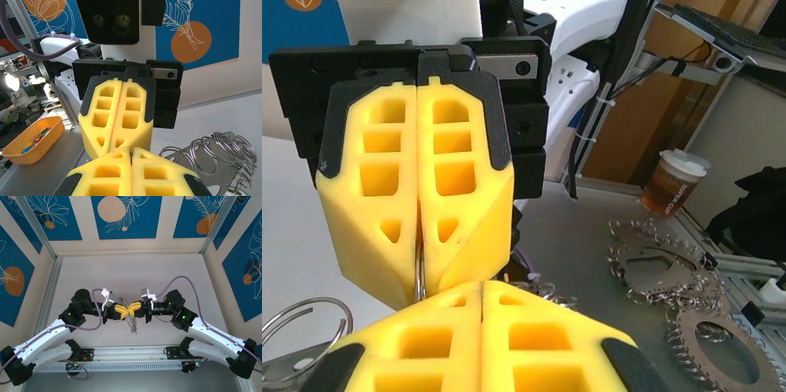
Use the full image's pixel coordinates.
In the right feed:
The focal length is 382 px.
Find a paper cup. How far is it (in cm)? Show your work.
Location: (675, 181)
Edges: (661, 214), (686, 155)
Size in the image = √((686 − 661)² + (214 − 155)²) = 64 px
Physical size ≈ 13.5 cm
Depth = focal length × physical size / size in the image = 382 × 13.5 / 64 = 80.6 cm
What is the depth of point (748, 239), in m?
1.484
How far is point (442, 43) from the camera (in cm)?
15.0
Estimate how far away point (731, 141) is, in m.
2.318
